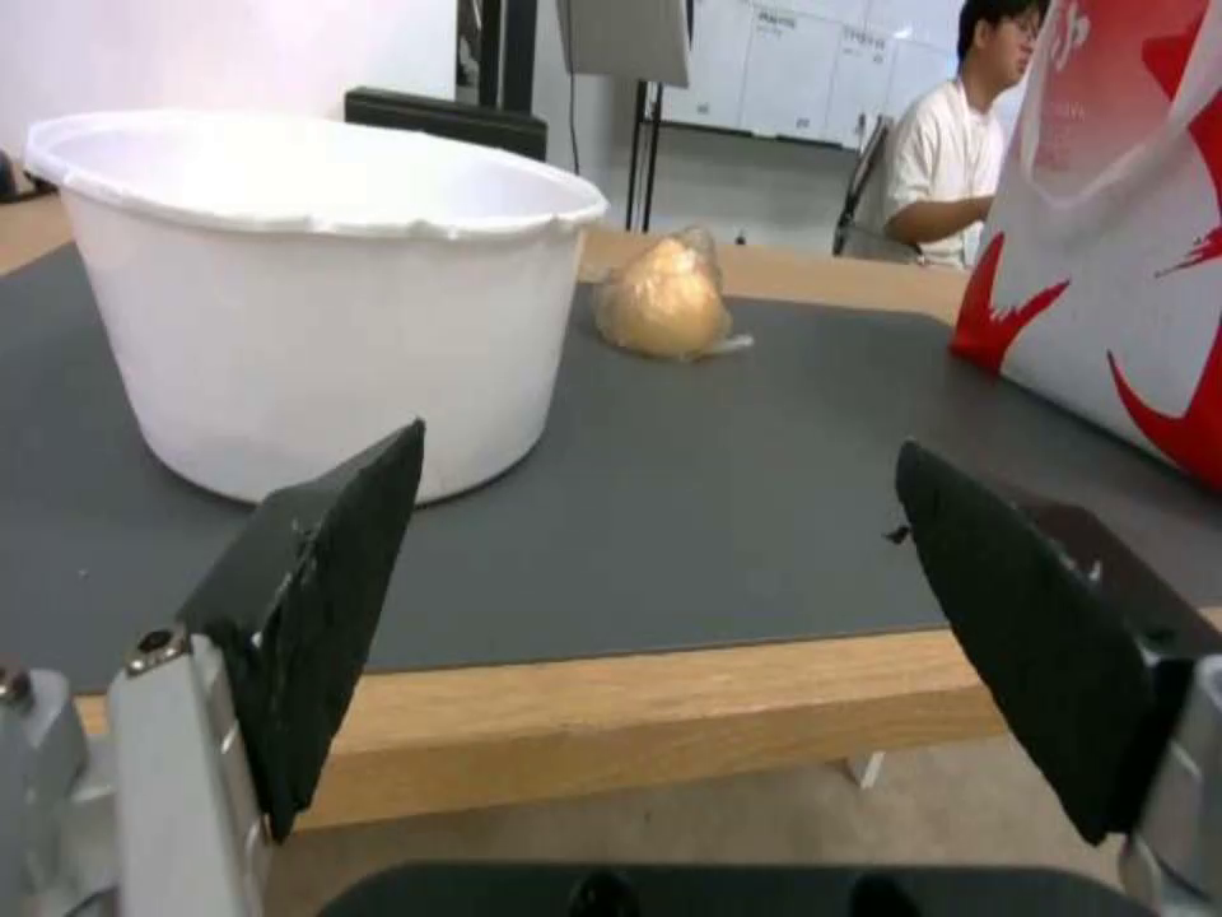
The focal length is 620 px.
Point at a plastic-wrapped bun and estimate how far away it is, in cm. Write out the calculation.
Location: (660, 307)
Opposite edges: (595, 314), (720, 287)
Span in pixels = sqrt((720 - 595)**2 + (314 - 287)**2) = 128 px
Physical span ~ 8.9 cm
Distance = focal length * physical span / span in pixels = 620 * 8.9 / 128 = 43.1 cm
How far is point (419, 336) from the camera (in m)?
0.24
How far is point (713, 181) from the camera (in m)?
3.00
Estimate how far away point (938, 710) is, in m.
0.25
